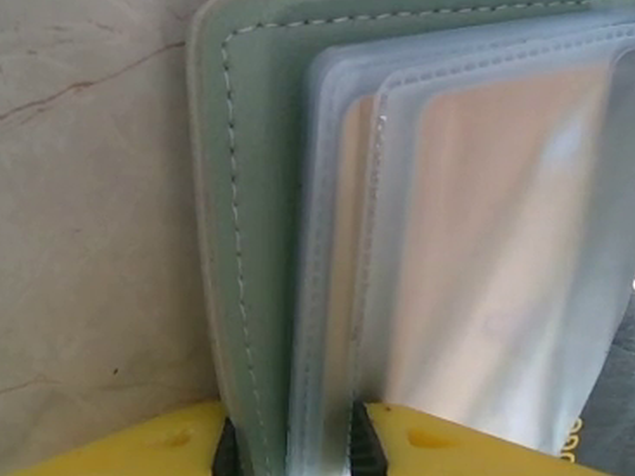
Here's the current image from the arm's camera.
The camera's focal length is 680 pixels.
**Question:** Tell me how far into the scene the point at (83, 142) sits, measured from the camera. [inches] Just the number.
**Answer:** 3

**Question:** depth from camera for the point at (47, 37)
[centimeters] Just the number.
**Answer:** 6

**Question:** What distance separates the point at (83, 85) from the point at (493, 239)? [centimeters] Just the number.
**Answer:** 6

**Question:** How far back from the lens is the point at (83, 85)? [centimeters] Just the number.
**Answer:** 7

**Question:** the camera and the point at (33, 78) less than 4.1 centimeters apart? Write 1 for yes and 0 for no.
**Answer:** 0

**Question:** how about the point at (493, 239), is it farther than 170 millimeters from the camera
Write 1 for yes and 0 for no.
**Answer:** 0

